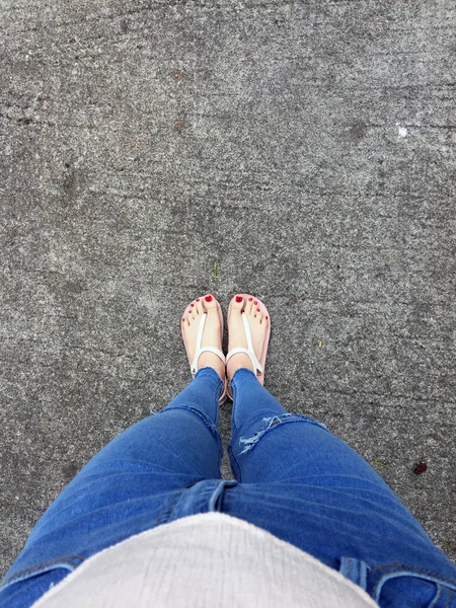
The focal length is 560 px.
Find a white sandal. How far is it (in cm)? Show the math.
Location: (249, 343)
Edge pixels: (231, 398), (252, 296)
Apparent span = sqrt((252 - 231)^2 + (398 - 296)^2) = 104 px
Actual span: about 22.0 cm
Depth = focal length * actual span / apparent span = 560 * 22.0 / 104 = 118.5 cm
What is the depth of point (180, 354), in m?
1.20
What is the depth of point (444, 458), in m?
1.12
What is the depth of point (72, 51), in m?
1.21
